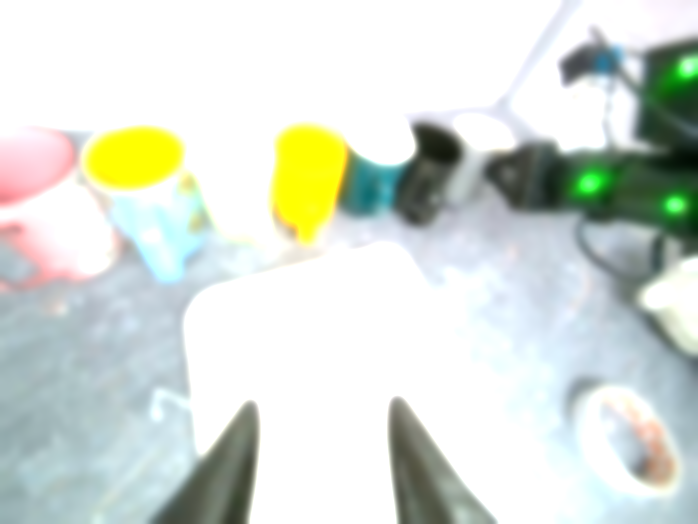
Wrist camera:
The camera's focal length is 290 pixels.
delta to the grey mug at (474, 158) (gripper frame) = right 0.203 metres, up 0.013 metres and forward 0.332 metres
